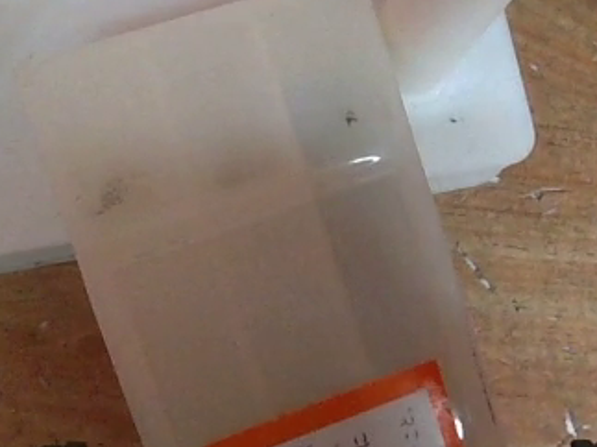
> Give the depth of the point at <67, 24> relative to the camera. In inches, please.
4.5
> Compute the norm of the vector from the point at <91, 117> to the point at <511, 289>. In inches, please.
3.1
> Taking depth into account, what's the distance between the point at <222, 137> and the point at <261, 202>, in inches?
0.4
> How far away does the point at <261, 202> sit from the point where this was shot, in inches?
3.7
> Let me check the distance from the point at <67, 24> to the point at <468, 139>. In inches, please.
2.6
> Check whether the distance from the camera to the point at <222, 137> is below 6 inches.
Yes
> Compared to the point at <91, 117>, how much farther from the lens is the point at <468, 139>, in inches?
1.1
